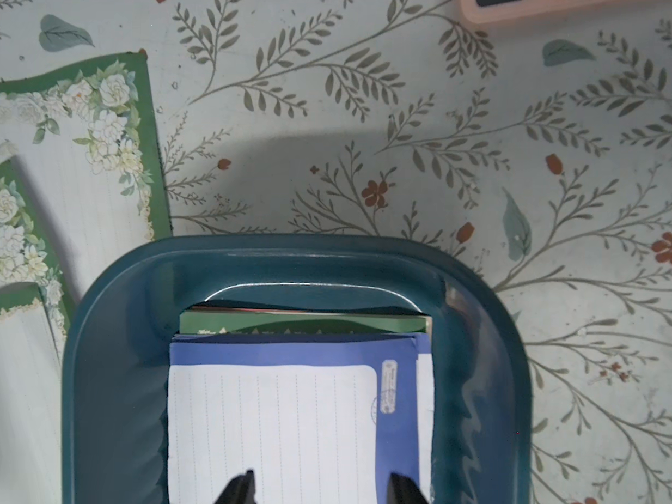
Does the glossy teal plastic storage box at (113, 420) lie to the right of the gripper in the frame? No.
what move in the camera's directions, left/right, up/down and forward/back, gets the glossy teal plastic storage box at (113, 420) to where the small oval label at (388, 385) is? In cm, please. Right by 12cm; up by 1cm; forward by 2cm.
